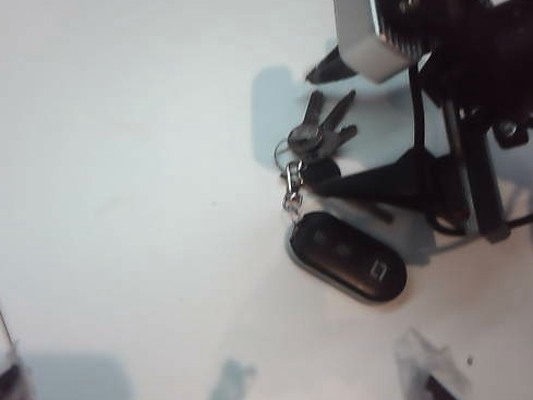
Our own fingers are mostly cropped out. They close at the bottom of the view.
- Tell me which way, left or right, the TCP should go for the fob near [346, 257].
- right
- How far in front of the end effector tip, along its axis, is the fob near [346, 257]?
- about 15.3cm
